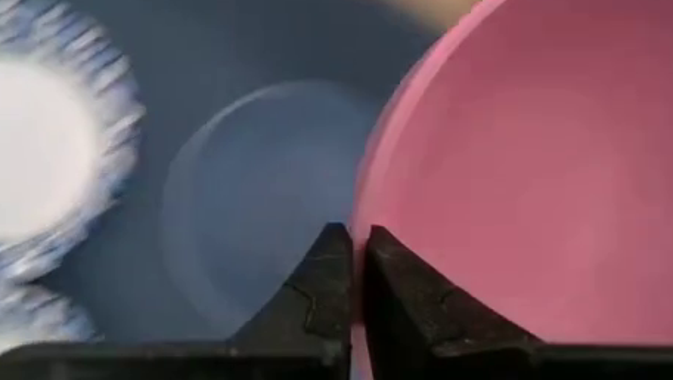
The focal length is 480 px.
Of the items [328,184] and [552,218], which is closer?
[552,218]

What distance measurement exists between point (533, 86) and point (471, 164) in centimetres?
2.9

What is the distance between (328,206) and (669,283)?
0.221 m

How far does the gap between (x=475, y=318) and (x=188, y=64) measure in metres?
0.332

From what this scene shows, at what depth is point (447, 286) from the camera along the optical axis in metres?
0.076

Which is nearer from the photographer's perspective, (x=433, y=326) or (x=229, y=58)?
(x=433, y=326)

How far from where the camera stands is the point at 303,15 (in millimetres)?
374

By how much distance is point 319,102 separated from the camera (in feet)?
1.196

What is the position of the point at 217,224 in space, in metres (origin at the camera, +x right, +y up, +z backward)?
(-0.084, -0.024, -0.334)

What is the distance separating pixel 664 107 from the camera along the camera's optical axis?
14.9 cm

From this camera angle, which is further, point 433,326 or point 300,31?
point 300,31

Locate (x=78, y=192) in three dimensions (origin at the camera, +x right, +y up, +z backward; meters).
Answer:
(-0.178, -0.002, -0.319)

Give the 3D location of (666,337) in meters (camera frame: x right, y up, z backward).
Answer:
(0.104, -0.046, -0.159)

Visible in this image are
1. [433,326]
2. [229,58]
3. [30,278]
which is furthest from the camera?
[229,58]

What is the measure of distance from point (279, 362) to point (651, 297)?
0.540ft

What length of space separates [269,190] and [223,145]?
0.154 ft

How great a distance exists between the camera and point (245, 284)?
0.329m

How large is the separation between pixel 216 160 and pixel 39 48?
0.146 meters

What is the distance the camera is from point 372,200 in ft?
0.341

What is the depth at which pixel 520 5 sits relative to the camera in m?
0.121

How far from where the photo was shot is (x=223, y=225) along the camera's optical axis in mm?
334

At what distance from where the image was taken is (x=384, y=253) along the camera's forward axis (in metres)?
0.088

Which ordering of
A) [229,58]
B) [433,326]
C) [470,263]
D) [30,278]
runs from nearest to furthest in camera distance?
[433,326]
[470,263]
[30,278]
[229,58]
